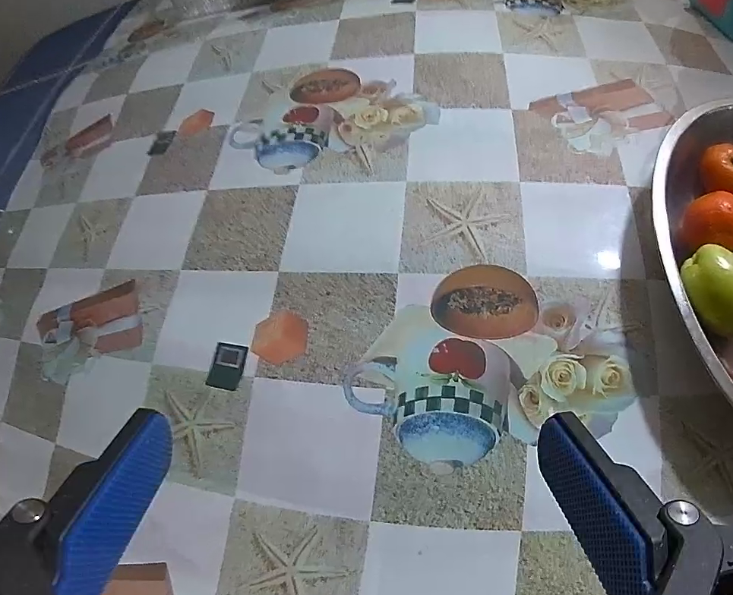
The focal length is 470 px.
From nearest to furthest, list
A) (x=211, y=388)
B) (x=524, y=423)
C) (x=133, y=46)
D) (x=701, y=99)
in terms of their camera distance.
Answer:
(x=524, y=423)
(x=211, y=388)
(x=701, y=99)
(x=133, y=46)

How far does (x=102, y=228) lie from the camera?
0.301 meters

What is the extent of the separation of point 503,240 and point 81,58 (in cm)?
55.4

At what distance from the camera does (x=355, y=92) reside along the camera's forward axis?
308 millimetres

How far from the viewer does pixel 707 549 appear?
0.055m

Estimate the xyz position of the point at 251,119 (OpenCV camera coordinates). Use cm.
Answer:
(-8.4, -13.1, 31.8)

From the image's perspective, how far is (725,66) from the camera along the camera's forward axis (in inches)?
10.31

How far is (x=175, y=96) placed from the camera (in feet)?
1.151

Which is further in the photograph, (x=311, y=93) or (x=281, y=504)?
(x=311, y=93)

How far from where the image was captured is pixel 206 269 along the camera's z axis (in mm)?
266

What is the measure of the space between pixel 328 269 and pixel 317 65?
0.184m

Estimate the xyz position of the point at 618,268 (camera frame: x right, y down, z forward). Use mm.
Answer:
(132, -14, 218)

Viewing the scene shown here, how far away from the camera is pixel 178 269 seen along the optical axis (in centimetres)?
26.9

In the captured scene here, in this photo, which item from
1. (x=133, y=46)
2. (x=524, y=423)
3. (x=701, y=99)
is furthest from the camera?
(x=133, y=46)

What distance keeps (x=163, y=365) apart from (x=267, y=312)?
0.068 metres

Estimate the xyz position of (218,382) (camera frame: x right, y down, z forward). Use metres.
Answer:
(-0.076, 0.044, 0.231)

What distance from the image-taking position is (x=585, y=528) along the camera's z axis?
0.266 ft

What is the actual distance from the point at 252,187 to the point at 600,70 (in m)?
0.261

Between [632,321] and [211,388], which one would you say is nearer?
[632,321]

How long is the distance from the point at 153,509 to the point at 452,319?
18.2cm

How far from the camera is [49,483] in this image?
0.220m

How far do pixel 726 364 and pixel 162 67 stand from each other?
0.489 metres

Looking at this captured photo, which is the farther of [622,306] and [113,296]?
[113,296]
